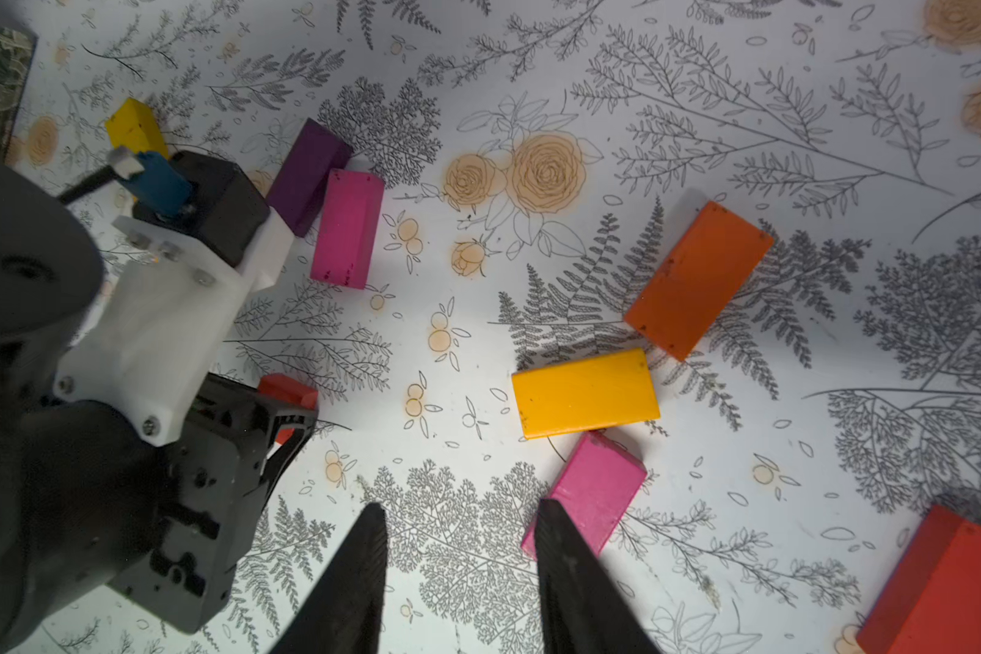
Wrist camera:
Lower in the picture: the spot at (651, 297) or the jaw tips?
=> the jaw tips
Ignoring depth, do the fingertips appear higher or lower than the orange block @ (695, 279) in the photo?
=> lower
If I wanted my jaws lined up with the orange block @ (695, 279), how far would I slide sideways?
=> 10.1 cm to the right
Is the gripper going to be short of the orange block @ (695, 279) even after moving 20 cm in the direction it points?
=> no
